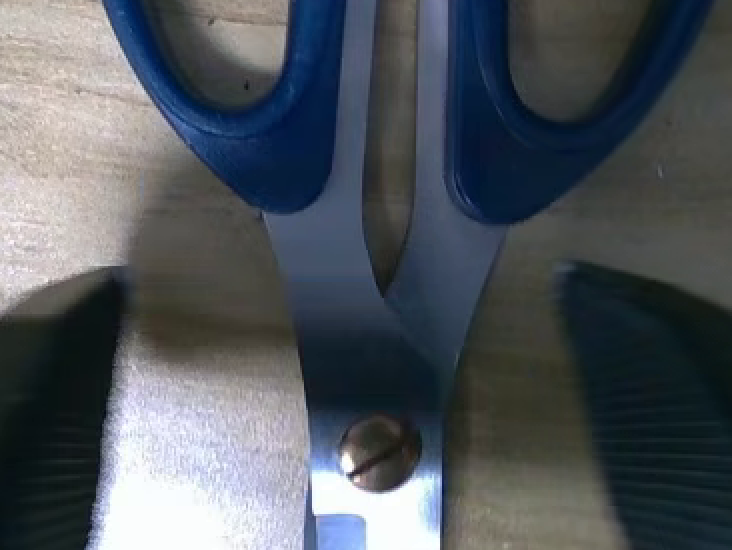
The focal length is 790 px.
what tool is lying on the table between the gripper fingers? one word scissors
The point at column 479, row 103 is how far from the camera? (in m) about 0.099 m
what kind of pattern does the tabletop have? wood grain
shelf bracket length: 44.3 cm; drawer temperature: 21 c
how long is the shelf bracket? 44.3 cm
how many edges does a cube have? 12 edges
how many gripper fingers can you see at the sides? two
